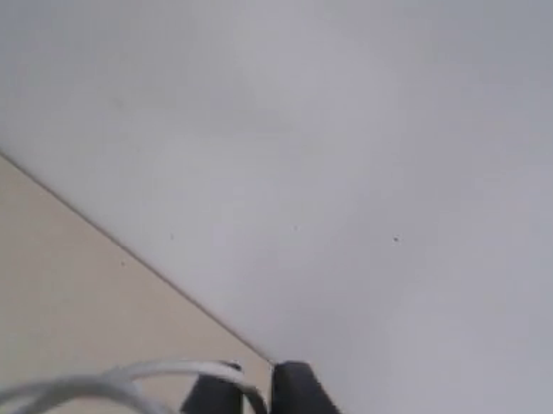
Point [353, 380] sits 0.512 meters from the camera.
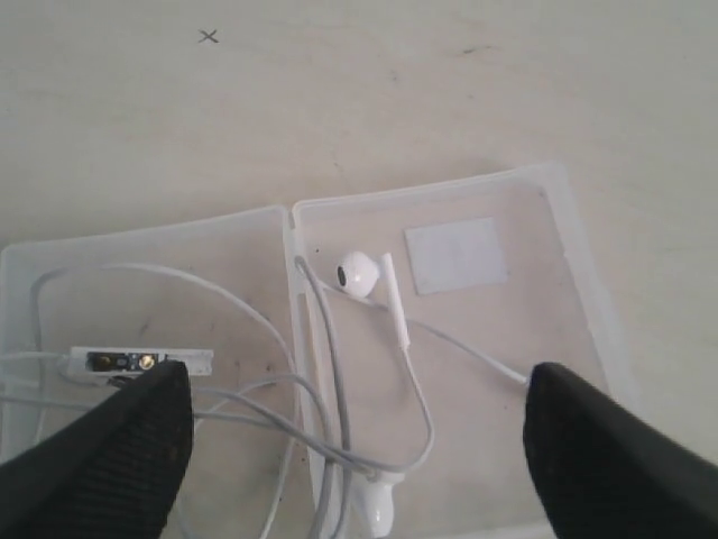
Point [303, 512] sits 0.167 meters from the camera.
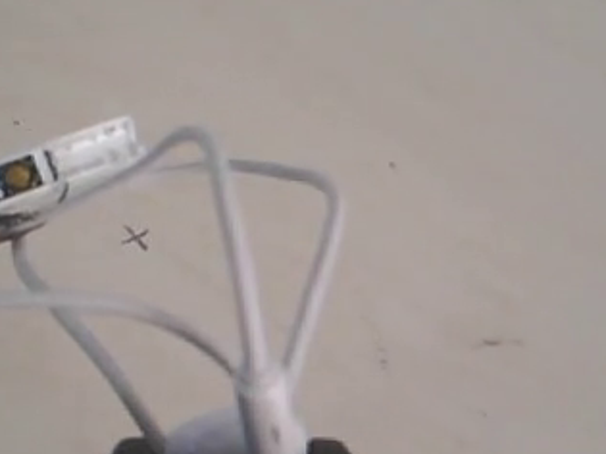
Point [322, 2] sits 0.327 meters from the camera.
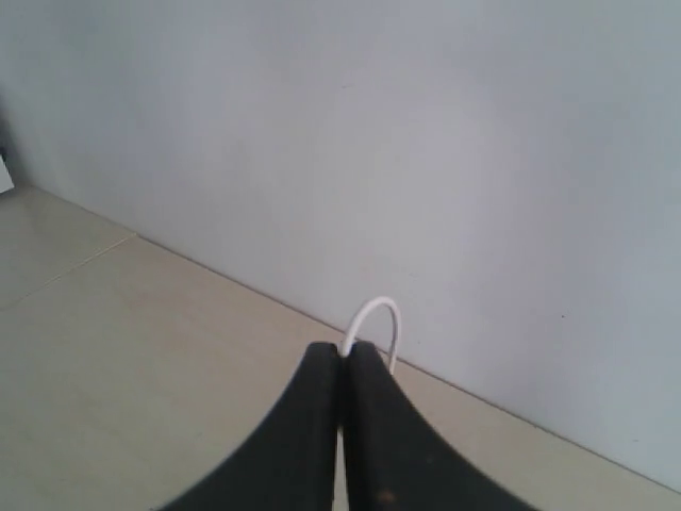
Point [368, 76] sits 0.519 meters from the camera.
